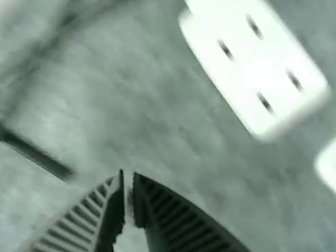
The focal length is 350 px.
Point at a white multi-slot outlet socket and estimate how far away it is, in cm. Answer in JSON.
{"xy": [252, 56], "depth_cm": 11.8}
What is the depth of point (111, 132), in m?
0.149
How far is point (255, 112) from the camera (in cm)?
11.8
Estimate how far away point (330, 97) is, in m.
0.135
